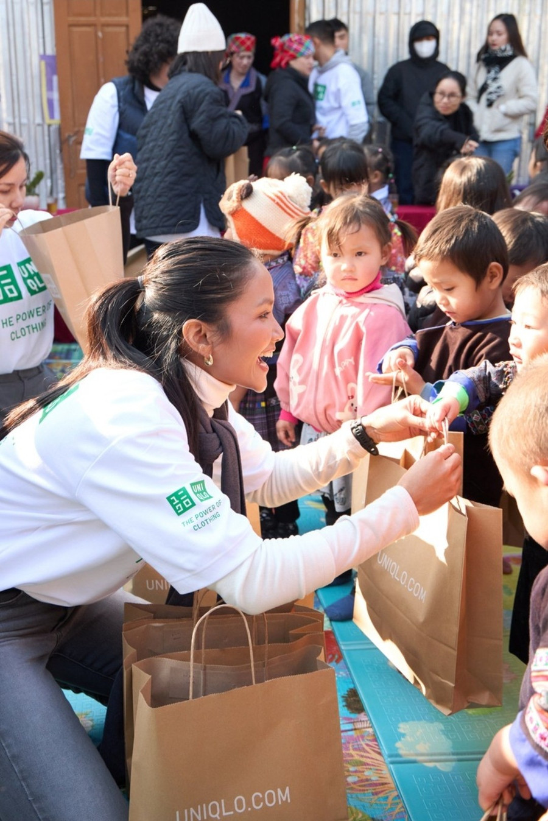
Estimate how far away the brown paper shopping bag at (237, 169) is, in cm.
457.8
